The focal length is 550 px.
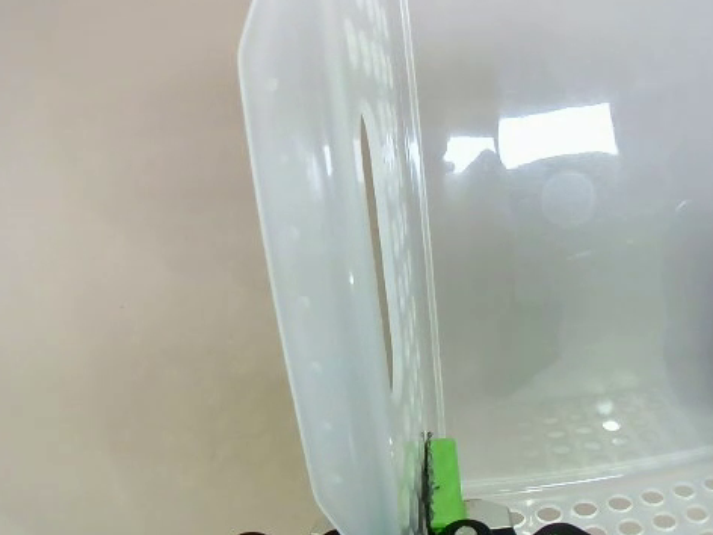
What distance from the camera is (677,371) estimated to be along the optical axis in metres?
0.165

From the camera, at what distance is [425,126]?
0.155m

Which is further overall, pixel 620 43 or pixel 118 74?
pixel 118 74

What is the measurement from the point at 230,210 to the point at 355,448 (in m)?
0.116

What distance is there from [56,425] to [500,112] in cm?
23.8

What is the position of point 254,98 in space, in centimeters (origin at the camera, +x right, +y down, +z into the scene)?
(-1.2, -2.0, 6.3)

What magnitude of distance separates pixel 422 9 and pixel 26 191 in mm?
167

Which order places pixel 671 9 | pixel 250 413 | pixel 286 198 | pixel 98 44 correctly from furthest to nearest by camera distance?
pixel 250 413
pixel 98 44
pixel 671 9
pixel 286 198

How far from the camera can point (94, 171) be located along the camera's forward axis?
187 mm

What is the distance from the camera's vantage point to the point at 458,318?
17.2 cm

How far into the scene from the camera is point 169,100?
0.173 m

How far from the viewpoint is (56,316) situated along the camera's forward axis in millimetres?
211

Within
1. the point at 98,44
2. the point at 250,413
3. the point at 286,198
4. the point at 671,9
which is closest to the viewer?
the point at 286,198

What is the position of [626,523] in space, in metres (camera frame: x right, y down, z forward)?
(0.089, 0.084, 0.152)

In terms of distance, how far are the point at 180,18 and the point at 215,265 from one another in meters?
0.086

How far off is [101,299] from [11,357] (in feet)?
0.246

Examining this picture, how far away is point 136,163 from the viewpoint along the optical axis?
0.183 meters

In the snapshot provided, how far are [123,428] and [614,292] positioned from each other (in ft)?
0.676

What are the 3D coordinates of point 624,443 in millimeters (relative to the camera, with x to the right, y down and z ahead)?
(97, 63, 175)

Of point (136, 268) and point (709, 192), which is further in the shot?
point (136, 268)

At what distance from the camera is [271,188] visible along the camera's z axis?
0.217ft

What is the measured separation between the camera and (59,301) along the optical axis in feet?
0.683
